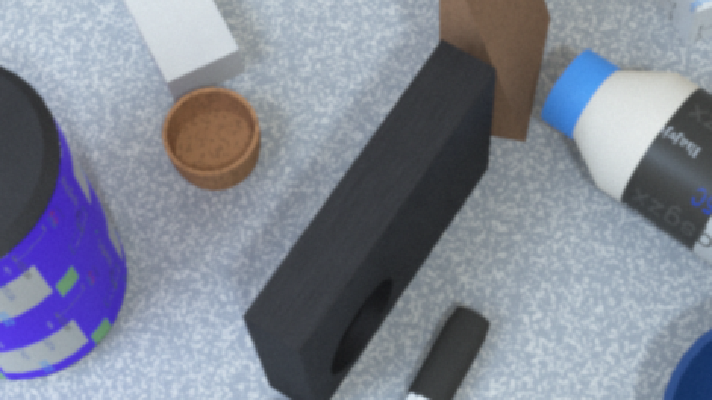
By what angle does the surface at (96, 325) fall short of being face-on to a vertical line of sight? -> About 90°
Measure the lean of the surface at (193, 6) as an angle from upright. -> About 90°
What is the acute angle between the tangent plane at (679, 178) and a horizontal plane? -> About 39°
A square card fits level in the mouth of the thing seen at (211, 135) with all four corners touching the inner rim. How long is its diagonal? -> About 0.033 meters
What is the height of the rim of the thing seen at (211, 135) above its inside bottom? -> About 0.014 meters
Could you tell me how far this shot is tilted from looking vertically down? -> About 23°
